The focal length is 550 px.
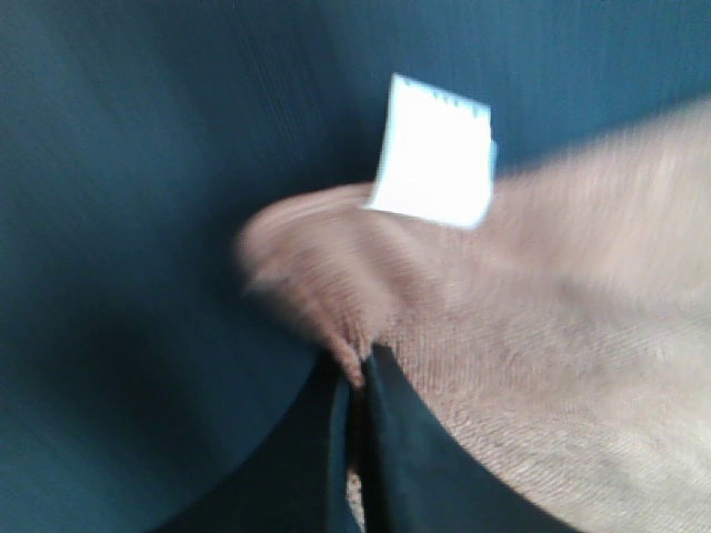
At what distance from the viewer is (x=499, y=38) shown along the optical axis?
14.7cm

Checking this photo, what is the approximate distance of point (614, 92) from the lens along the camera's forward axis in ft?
0.505

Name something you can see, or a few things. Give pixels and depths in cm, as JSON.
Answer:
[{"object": "white tag", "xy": [430, 149], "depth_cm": 14.5}]

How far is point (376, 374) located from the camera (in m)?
0.101

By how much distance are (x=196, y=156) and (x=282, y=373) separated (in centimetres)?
6.1

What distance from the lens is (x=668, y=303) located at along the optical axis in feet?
0.538

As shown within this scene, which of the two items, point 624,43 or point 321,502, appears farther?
point 624,43

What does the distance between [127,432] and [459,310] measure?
0.093 metres

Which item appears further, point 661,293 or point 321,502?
point 661,293

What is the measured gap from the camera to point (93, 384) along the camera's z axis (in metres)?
0.141

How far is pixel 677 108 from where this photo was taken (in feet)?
0.517

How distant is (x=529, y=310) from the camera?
157 millimetres

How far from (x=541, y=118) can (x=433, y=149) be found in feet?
0.107

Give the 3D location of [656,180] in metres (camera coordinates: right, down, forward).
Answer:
(0.087, -0.018, 0.159)

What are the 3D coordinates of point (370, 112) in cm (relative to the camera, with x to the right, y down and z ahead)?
(0.4, -3.4, 14.3)

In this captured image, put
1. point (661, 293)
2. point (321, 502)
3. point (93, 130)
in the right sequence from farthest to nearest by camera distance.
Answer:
point (661, 293), point (93, 130), point (321, 502)

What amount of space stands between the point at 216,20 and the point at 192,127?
2.6cm

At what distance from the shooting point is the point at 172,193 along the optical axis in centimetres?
13.8
